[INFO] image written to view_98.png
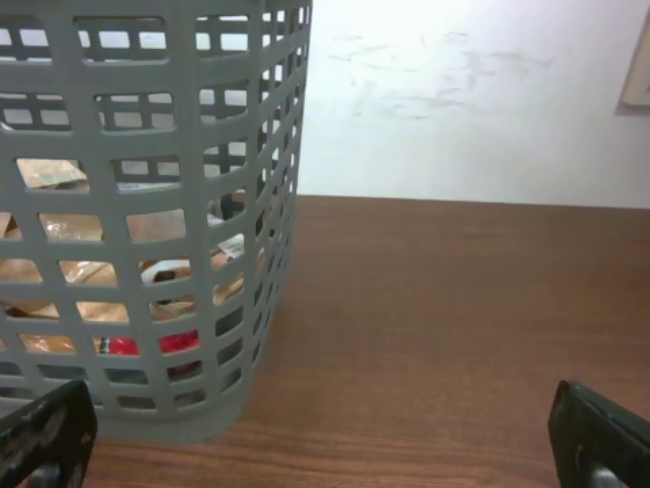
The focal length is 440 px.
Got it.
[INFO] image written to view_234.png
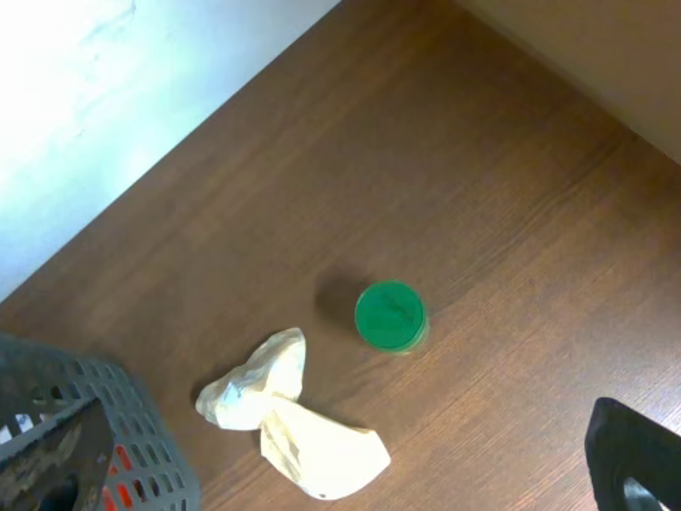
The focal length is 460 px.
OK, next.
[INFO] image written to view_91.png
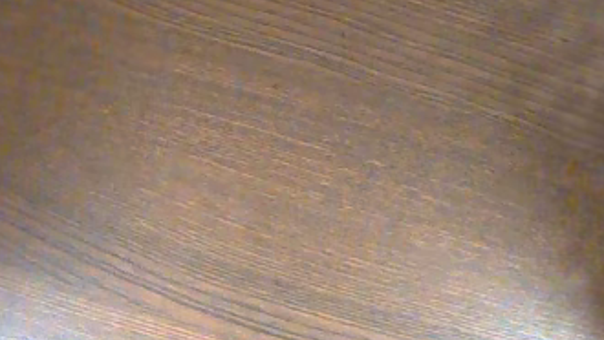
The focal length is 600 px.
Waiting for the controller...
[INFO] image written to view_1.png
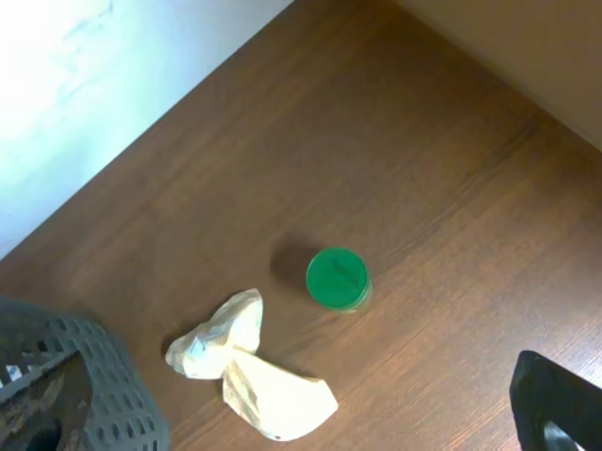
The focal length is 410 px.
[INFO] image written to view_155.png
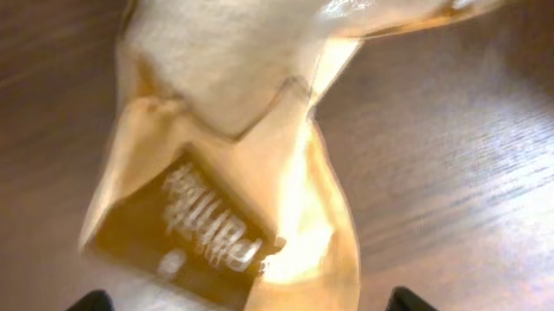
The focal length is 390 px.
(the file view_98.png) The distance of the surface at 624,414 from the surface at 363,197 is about 22.0 inches.
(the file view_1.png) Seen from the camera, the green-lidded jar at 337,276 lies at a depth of 17.2 inches.
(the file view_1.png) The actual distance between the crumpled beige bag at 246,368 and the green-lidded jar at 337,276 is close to 5.7 inches.
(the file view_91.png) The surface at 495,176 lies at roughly 13.9 inches from the camera.
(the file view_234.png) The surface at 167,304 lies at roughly 23.2 inches from the camera.
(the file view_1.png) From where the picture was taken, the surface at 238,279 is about 21.6 inches away.
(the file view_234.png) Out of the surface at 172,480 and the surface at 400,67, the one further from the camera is the surface at 400,67.
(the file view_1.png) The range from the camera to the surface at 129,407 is 18.2 inches.
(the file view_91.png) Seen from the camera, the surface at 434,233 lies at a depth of 14.1 inches.
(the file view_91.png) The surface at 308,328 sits 14.5 inches from the camera.
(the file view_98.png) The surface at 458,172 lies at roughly 23.7 inches from the camera.
